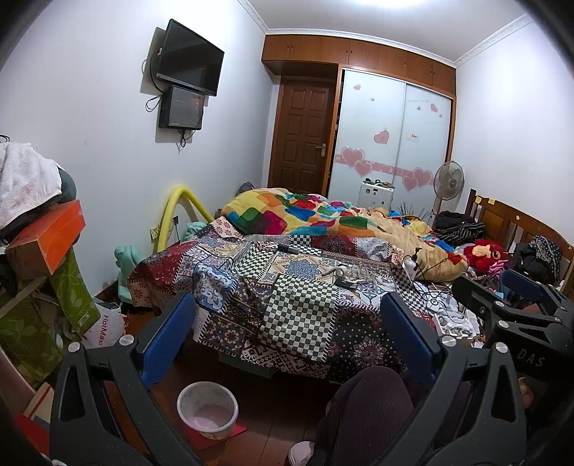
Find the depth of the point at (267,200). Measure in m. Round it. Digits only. 1.2
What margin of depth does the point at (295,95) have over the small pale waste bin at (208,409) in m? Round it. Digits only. 2.3
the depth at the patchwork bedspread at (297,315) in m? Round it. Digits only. 0.6
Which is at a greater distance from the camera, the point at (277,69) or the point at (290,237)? point at (277,69)
